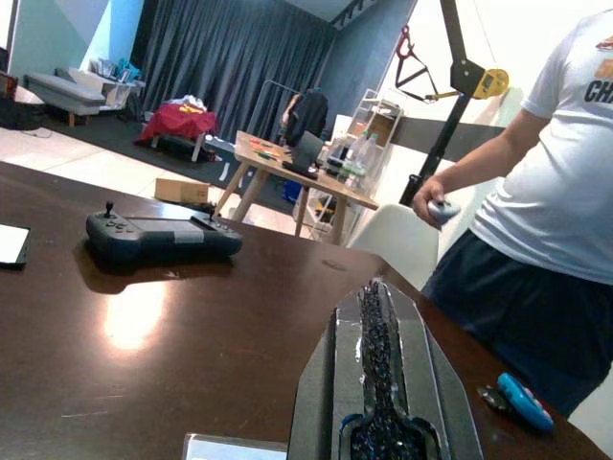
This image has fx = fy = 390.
Prompt: closest to cam between the surface at x=265, y=264 and the surface at x=202, y=428? Use a full sentence.
Response: In the depth comparison of the surface at x=265, y=264 and the surface at x=202, y=428, the closer one is the surface at x=202, y=428.

Prompt: The surface at x=306, y=400 nearer to the lens than the surface at x=244, y=249? Answer yes or no.
Response: yes

Prompt: whats closer to the camera the surface at x=525, y=193 or the surface at x=239, y=344
Use a full sentence.
Response: Looking at the surface at x=525, y=193 and the surface at x=239, y=344, the camera sits closer to the surface at x=239, y=344.

Prompt: How far does the surface at x=550, y=259 lie from the point of view of this shot? Tell me briefly.
Response: The camera depth at the surface at x=550, y=259 is 0.734 meters.

Prompt: Give an estimate of the distance between the surface at x=525, y=193 and the surface at x=239, y=344. Use a full sentence.
Response: In the real scene, the surface at x=525, y=193 and the surface at x=239, y=344 are separated by 0.640 meters, point to point.

